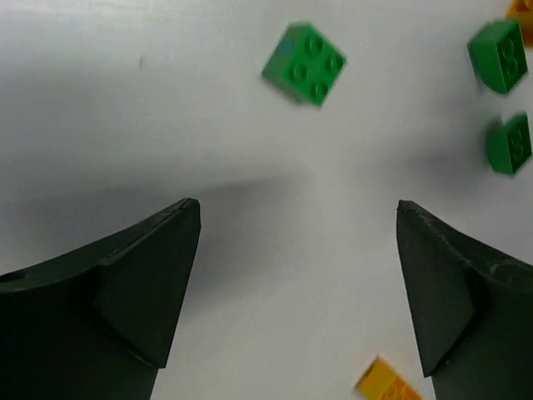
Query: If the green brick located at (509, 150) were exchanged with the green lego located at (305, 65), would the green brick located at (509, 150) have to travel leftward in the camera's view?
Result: yes
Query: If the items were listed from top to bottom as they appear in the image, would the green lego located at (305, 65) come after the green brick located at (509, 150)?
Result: no
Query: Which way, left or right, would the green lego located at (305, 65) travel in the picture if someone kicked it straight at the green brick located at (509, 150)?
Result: right
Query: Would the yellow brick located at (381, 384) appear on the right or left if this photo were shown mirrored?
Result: left
